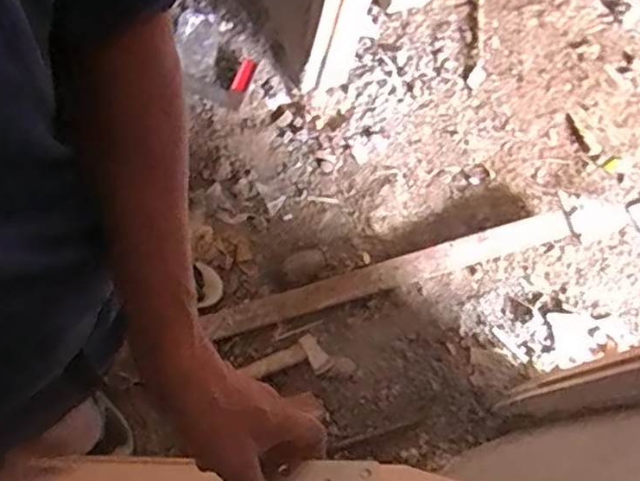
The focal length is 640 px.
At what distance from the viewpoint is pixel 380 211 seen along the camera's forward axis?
150.4 centimetres

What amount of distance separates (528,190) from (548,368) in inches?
16.38

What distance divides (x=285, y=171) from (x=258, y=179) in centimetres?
6.8

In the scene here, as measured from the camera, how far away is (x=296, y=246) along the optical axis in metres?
1.45

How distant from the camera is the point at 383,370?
1396 mm

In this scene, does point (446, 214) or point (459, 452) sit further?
point (446, 214)

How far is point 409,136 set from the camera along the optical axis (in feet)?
5.21

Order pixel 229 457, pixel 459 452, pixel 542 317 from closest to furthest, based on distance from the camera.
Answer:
pixel 229 457 → pixel 459 452 → pixel 542 317

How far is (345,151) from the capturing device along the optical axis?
60.54 inches

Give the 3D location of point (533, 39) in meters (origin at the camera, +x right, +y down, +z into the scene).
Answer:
(0.526, -0.505, 1.744)

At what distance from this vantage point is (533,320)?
1461 millimetres

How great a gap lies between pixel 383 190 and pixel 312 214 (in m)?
0.17

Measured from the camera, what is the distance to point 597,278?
153.1 centimetres

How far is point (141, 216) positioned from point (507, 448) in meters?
1.10

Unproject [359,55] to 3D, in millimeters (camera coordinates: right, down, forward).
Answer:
(90, -445, 1603)

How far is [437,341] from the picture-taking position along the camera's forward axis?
141.7 centimetres

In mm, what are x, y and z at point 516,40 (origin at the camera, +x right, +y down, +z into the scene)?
(482, -502, 1734)

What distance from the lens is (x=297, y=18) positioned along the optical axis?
55.40 inches

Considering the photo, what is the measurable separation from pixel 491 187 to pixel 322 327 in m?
0.54

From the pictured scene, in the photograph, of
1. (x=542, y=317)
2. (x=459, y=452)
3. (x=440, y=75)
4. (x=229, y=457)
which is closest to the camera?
(x=229, y=457)

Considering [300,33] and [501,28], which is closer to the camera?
[300,33]

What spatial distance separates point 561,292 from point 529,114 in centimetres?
44.8
